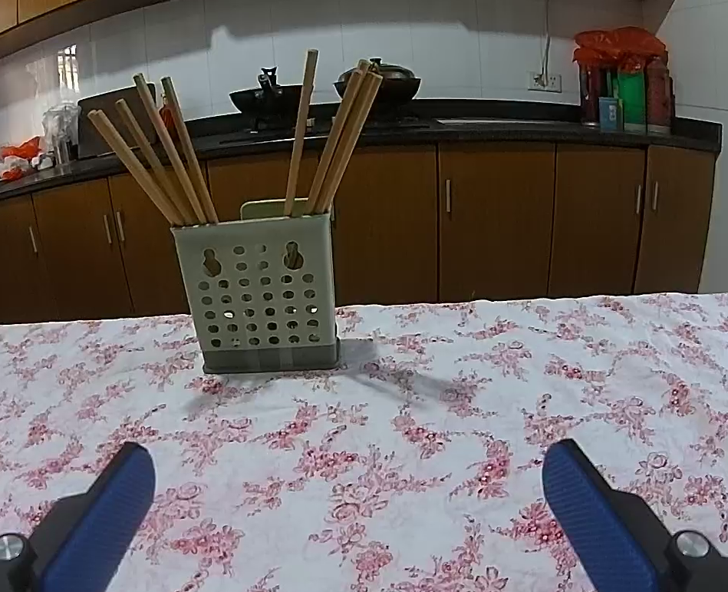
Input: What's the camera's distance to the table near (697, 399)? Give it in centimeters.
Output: 33.7
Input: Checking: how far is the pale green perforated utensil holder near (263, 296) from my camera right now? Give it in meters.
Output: 0.398
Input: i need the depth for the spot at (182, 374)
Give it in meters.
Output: 0.426
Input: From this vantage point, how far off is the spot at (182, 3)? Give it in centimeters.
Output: 172.8
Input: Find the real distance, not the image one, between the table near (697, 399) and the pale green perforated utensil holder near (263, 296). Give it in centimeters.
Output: 39.9
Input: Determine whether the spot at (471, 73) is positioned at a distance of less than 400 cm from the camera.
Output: yes
